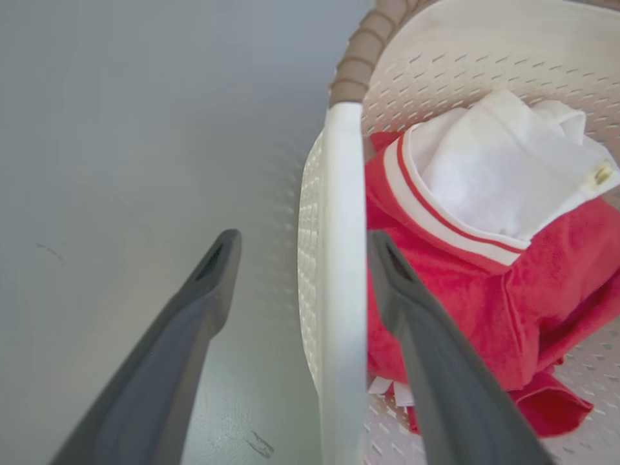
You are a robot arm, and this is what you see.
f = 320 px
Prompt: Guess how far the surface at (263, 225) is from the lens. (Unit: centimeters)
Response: 23.6 cm

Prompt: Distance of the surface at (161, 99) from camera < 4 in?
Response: no

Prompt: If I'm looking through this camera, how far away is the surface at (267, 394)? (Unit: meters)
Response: 0.246 m

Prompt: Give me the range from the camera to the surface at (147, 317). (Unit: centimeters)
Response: 21.7 cm

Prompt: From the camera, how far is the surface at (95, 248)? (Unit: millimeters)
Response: 206 mm

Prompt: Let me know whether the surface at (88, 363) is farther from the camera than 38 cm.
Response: no

